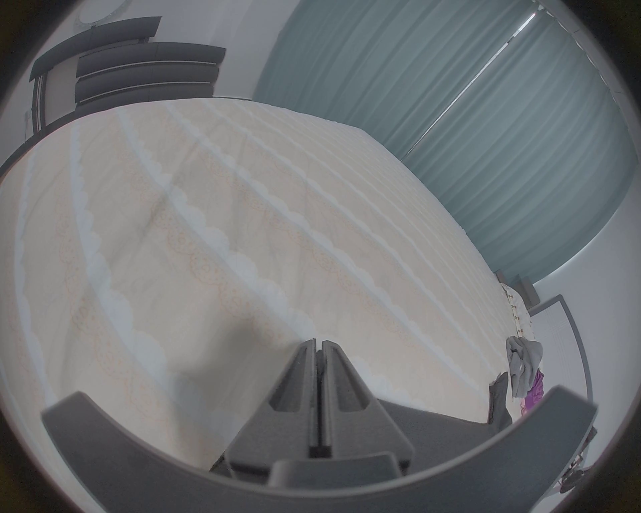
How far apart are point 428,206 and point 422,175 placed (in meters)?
0.774

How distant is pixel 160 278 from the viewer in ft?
0.266

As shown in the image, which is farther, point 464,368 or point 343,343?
point 464,368

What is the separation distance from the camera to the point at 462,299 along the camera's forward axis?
29.0cm

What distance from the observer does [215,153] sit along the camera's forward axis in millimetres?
163

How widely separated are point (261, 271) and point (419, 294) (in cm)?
19.8

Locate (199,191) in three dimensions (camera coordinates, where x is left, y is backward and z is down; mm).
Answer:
(106, -127, -57)

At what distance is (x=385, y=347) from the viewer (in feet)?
0.450

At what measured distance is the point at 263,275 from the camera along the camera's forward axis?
0.389 feet

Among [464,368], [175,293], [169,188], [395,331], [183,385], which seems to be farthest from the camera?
[464,368]

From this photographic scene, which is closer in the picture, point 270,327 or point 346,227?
point 270,327

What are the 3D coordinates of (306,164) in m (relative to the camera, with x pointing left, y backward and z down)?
(0.020, -0.246, -0.141)

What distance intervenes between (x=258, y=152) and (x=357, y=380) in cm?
25.8

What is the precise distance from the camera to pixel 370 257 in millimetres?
194

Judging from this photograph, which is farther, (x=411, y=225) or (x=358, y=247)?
(x=411, y=225)

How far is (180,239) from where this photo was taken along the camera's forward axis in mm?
99

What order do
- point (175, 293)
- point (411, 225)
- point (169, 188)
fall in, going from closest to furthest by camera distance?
1. point (175, 293)
2. point (169, 188)
3. point (411, 225)

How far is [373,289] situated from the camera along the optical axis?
0.168 meters

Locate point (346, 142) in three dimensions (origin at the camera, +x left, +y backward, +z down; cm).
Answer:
(-8.0, -47.0, -35.0)

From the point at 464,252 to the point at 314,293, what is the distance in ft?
2.189

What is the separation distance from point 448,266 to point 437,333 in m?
0.218

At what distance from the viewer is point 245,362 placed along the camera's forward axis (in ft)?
0.275

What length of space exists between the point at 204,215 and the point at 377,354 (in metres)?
0.179
